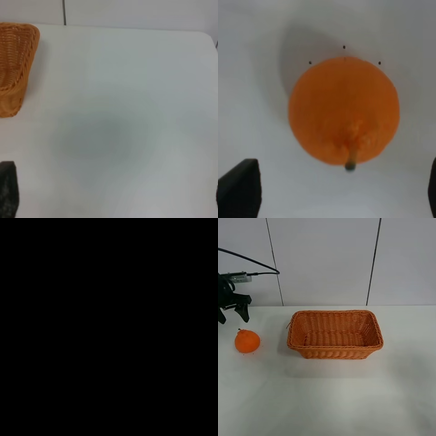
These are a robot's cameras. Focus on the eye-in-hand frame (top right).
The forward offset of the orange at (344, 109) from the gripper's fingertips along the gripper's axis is 5 cm.
